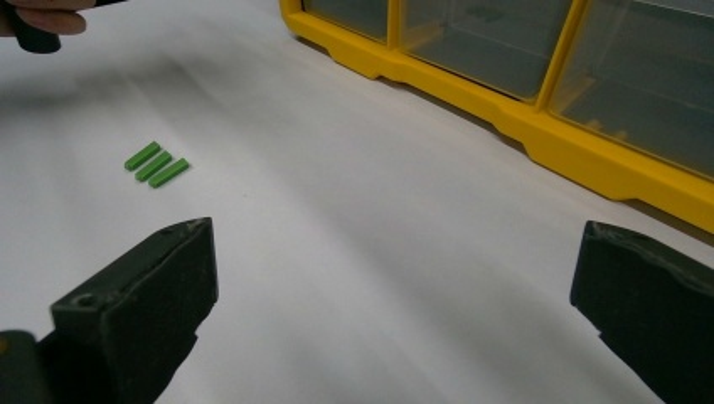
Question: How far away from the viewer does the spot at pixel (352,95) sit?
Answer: 28.2 centimeters

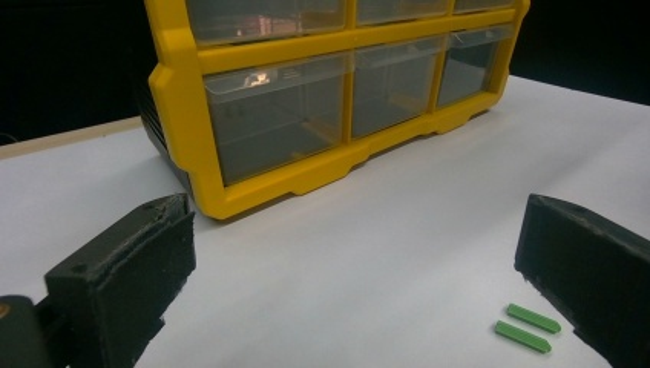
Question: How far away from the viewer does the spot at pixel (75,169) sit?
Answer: 30.8 centimeters

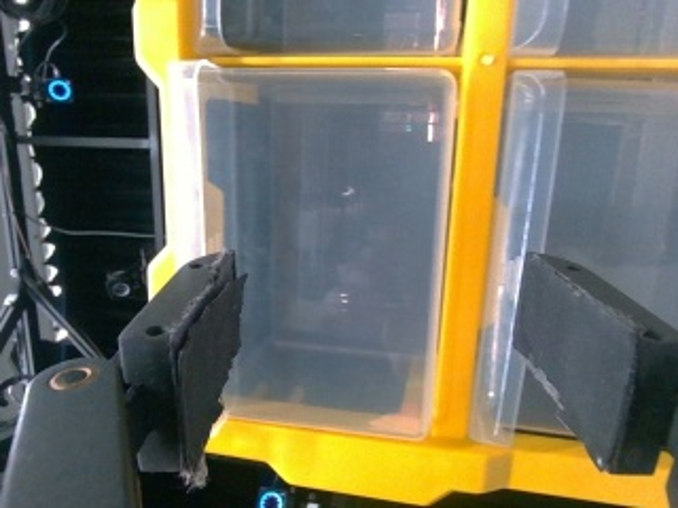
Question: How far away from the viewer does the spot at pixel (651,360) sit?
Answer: 6.8 centimeters

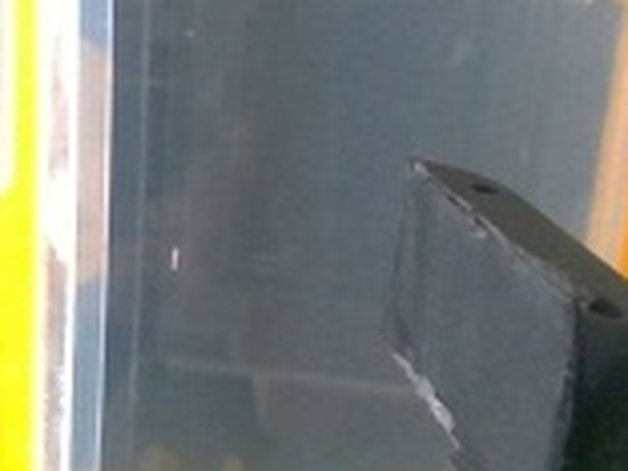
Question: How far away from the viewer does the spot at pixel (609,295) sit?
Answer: 8.2 centimeters

